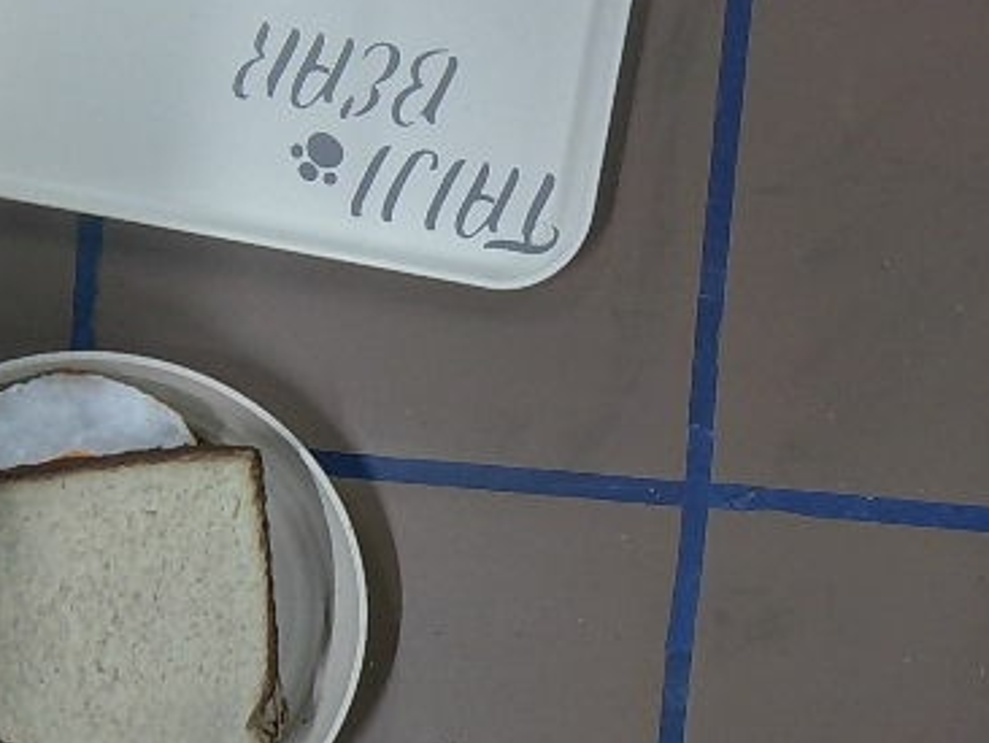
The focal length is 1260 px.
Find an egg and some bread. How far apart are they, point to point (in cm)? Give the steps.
Egg: pixel (52, 417), depth ~ 48.2 cm
Bread: pixel (112, 568), depth ~ 47.9 cm
Difference in the image plane ~ 6.3 cm
Depth difference = 48.2 - 47.9 = 0.3 cm
Distance = sqrt(difference in the image plane**2 + depth difference**2) = sqrt(6.3**2 + 0.3**2) = 6.3 cm
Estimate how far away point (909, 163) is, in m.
0.48
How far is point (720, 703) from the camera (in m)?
0.50
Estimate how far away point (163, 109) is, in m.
0.49
